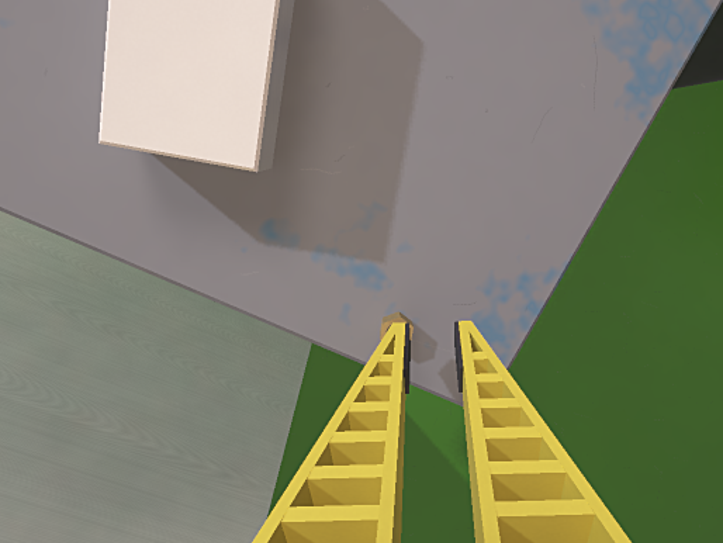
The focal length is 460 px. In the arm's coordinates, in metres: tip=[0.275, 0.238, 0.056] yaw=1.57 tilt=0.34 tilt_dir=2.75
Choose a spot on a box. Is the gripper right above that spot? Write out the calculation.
Box: at (200, 27)
Going straight down, the gripper lands at: (426, 319)
Gap right in the picture ≈ -0.053 m
Gap up in the picture ≈ 0.084 m
Picture right, in the arm's axes = (cos(yaw), sin(yaw)) = (cos(1.57), sin(1.57)) = (0.001, 1.000)
Picture up, in the arm's axes = (-sin(yaw), cos(yaw)) = (-1.000, 0.001)
Move = gap right × picture right + gap up × picture up = -0.053 × (0.001, 1.000) + 0.084 × (-1.000, 0.001) = (-0.084, -0.053) m
New position = tip + move = (0.275, 0.238) + (-0.084, -0.053) = (0.191, 0.185) m
Distance to move = √((-0.084)² + (-0.053)²) = 0.099 m
Lined up (within 0.02 m)? 0.099 ≥ 0.02, so no
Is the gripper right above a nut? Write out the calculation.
Nut: at (394, 318)
Going straight down, the gripper lands at: (426, 319)
Gap right in the picture ≈ -0.011 m
Gap up in the picture ≈ 0.003 m
Picture right, in the arm's axes = (cos(yaw), sin(yaw)) = (cos(1.57), sin(1.57)) = (0.001, 1.000)
Picture up, in the arm's axes = (-sin(yaw), cos(yaw)) = (-1.000, 0.001)
Move = gap right × picture right + gap up × picture up = -0.011 × (0.001, 1.000) + 0.003 × (-1.000, 0.001) = (-0.003, -0.011) m
New position = tip + move = (0.275, 0.238) + (-0.003, -0.011) = (0.272, 0.227) m
Distance to move = √((-0.003)² + (-0.011)²) = 0.011 m
Lined up (within 0.02 m)? 0.011 < 0.02, so yes
